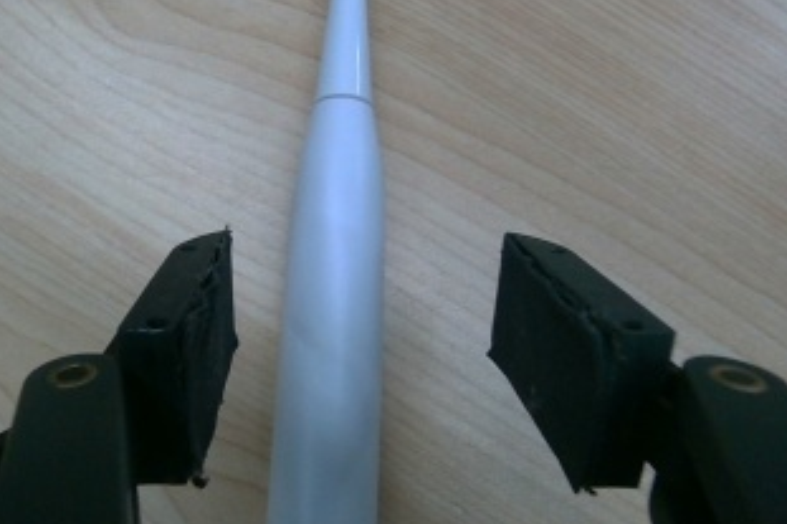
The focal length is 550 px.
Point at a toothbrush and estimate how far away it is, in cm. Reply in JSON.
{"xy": [325, 464], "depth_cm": 9.8}
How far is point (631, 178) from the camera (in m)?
0.16
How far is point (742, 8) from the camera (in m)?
0.17
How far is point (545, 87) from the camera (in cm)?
16.3
